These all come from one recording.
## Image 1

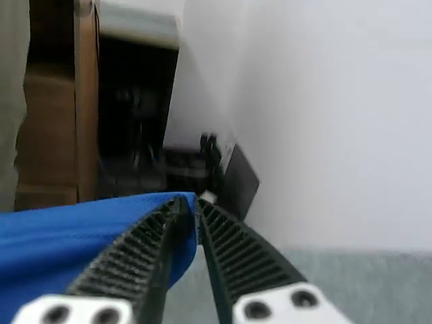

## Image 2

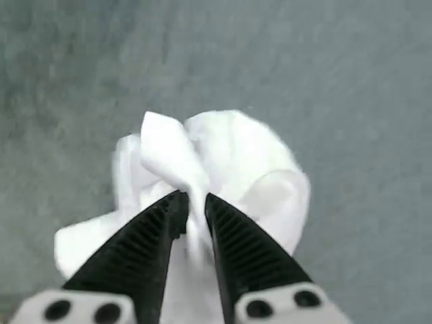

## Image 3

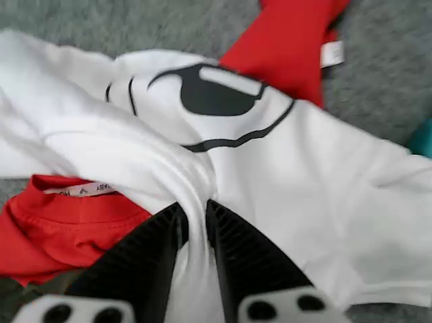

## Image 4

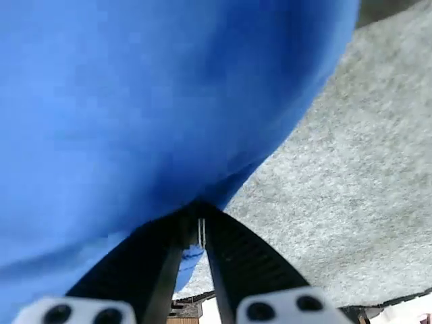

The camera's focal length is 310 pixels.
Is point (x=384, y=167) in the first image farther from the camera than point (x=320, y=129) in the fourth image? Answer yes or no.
yes
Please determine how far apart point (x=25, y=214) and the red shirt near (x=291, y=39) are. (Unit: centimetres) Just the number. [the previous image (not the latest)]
19.7
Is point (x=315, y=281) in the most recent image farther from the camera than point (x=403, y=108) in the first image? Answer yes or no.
no
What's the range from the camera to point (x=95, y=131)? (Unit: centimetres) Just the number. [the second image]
25.7
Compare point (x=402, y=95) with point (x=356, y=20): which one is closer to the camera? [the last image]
point (x=356, y=20)
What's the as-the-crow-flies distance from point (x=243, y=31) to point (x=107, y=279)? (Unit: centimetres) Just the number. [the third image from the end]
24.5
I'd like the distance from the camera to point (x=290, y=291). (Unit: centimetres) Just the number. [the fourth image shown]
7.8
